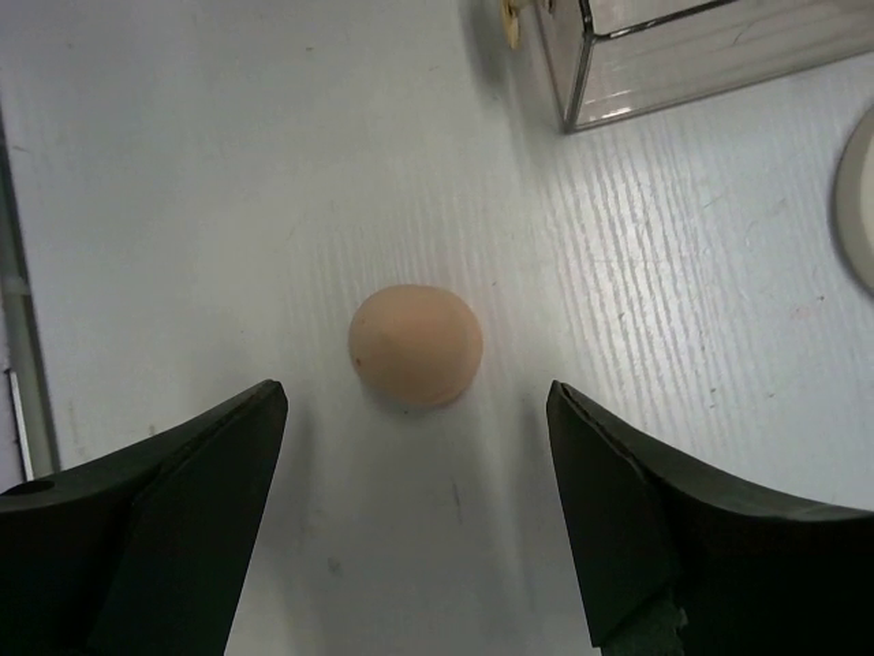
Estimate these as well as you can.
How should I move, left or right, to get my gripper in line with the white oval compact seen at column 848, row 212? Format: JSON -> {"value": "right"}
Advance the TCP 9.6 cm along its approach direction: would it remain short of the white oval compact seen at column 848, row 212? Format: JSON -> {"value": false}
